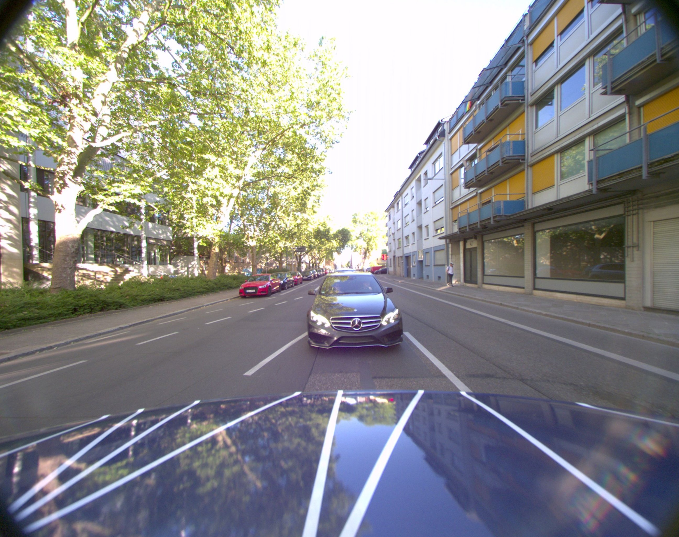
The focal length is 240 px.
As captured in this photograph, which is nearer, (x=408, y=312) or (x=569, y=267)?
(x=408, y=312)

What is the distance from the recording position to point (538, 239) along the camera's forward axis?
35.8ft

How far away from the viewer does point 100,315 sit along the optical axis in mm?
8717

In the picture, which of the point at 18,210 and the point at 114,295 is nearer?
the point at 114,295

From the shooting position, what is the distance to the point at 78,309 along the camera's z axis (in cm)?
781

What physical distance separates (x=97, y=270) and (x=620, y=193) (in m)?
26.4

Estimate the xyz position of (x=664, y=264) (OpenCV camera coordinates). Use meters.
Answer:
(8.85, -0.18, 6.51)

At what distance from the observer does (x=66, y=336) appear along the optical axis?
657 cm

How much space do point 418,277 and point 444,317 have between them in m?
21.1

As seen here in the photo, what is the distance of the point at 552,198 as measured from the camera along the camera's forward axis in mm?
9939

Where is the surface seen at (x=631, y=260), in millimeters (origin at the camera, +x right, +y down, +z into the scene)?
(8742, -324, 7170)

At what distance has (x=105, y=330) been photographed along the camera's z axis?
7.20 meters

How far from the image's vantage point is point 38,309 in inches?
278

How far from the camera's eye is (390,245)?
45211 millimetres

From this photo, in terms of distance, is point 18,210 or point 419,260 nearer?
point 18,210

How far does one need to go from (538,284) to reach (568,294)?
1.40m

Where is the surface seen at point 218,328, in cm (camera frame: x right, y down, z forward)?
(-369, 174, 722)

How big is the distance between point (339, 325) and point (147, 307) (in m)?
10.7

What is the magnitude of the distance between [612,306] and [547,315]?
85.3 inches

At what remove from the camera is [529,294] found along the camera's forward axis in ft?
36.7

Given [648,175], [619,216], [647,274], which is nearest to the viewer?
[648,175]

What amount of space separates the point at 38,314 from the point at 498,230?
18.9 m

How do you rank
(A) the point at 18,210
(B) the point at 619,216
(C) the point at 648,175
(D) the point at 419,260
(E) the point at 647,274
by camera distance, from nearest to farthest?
1. (C) the point at 648,175
2. (E) the point at 647,274
3. (B) the point at 619,216
4. (A) the point at 18,210
5. (D) the point at 419,260
